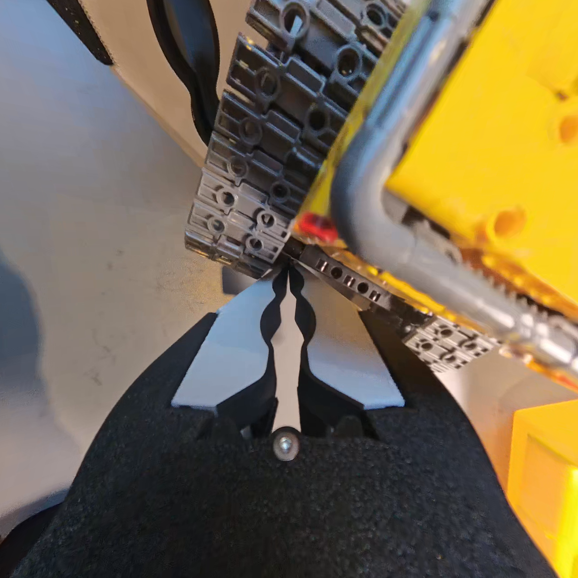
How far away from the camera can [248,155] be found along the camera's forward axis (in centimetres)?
7.8

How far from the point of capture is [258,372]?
0.07 metres

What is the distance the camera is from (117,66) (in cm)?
8.5

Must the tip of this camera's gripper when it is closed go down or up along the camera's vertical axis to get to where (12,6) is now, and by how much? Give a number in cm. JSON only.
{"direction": "up", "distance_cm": 12.0}

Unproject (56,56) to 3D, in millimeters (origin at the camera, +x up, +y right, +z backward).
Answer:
(116, -116, -121)

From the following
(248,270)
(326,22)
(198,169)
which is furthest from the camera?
(198,169)

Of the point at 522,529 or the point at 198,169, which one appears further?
the point at 198,169

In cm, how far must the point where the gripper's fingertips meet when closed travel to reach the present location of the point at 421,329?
8.1

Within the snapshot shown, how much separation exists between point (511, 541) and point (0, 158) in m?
0.24

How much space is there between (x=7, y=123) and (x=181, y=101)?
108mm

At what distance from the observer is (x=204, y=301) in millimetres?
155

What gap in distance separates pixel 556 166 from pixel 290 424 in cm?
19.0

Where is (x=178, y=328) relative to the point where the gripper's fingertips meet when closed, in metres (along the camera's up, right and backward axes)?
(-0.040, -0.071, -0.004)

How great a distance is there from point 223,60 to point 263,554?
0.13 meters

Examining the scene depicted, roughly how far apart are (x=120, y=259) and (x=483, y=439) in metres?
0.30

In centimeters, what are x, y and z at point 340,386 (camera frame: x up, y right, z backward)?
(-2.7, 1.4, -6.8)

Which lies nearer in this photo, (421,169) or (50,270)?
(421,169)

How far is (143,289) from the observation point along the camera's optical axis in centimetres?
15.0

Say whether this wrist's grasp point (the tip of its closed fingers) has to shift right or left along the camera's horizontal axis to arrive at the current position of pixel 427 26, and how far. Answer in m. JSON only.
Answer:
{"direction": "right", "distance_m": 0.020}

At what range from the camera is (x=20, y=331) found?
147mm

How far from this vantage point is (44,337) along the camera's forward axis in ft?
0.49

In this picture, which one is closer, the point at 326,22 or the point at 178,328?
the point at 326,22

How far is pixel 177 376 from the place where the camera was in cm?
7.0

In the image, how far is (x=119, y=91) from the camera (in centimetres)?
12.7

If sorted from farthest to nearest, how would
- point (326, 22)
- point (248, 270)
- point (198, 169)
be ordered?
point (198, 169) > point (248, 270) > point (326, 22)

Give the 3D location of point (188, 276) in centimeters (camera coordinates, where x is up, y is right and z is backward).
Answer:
(0.8, -6.3, -15.1)

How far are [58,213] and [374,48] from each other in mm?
170
